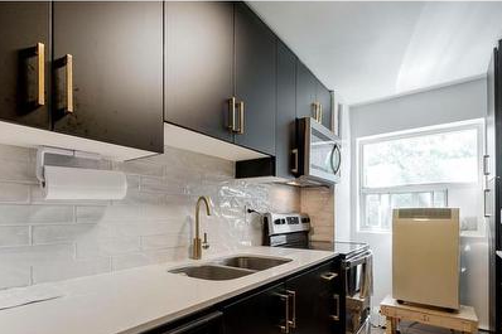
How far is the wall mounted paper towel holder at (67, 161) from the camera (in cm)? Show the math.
Edge pixels: (37, 180), (105, 160)
Real span ≈ 25.1 cm
Span in pixels = √((105 - 37)² + (180 - 160)²) = 71 px
Focal length ≈ 290 px
Distance from the camera = focal length · real span / span in pixels = 290 · 25.1 / 71 = 102.5 cm
